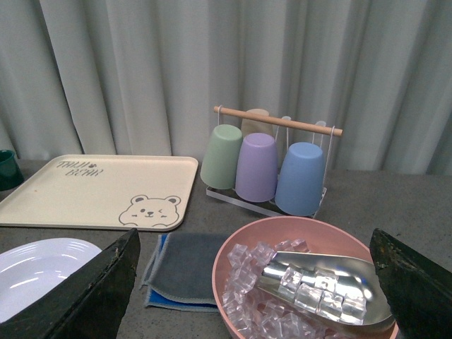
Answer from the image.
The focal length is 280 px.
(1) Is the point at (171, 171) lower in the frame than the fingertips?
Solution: Nope.
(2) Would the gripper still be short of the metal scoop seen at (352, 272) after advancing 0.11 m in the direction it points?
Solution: yep
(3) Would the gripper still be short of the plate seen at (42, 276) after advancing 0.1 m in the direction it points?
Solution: yep
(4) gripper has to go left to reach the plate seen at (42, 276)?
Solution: yep
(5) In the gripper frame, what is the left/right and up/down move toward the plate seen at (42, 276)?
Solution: It's 0.284 m left and 0.273 m down in the gripper's frame.
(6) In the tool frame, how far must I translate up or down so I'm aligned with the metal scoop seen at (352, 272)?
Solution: You'd move 0.182 m down.
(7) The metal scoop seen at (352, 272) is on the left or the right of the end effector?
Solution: Right, I think.
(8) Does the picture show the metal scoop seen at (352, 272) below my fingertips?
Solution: Yep.
